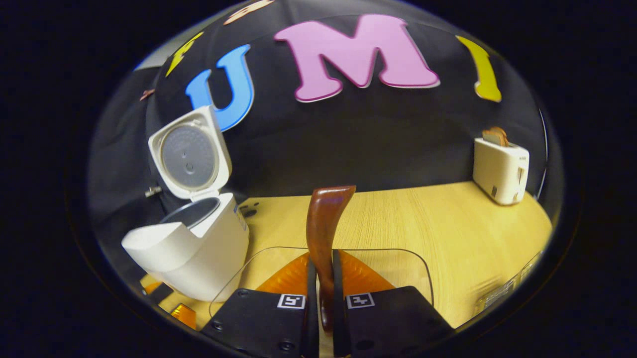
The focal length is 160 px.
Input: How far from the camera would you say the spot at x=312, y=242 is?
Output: 10.2 centimetres
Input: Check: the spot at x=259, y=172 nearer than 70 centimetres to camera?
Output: Yes
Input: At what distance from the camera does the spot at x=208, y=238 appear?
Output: 17.6 centimetres
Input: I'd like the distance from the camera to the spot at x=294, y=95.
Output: 33.3 centimetres
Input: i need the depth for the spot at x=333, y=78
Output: 29.1 centimetres
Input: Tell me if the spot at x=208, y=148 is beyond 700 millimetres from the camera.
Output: No
